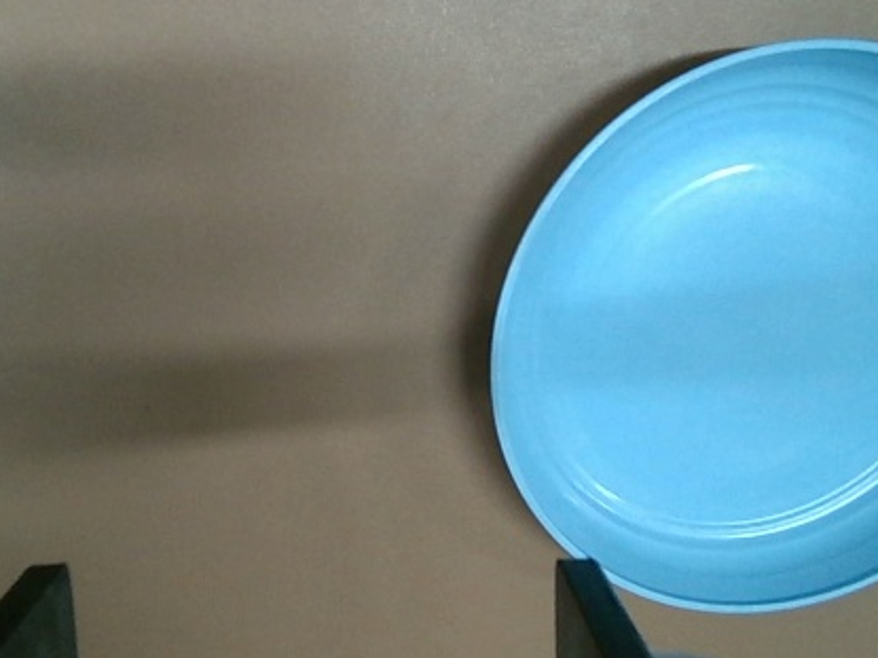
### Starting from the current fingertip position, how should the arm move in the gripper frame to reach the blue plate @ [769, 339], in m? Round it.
right: 0.15; up: 0.02; forward: 0.13

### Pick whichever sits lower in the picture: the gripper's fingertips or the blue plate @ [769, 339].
the gripper's fingertips

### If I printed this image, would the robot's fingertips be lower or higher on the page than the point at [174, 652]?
higher

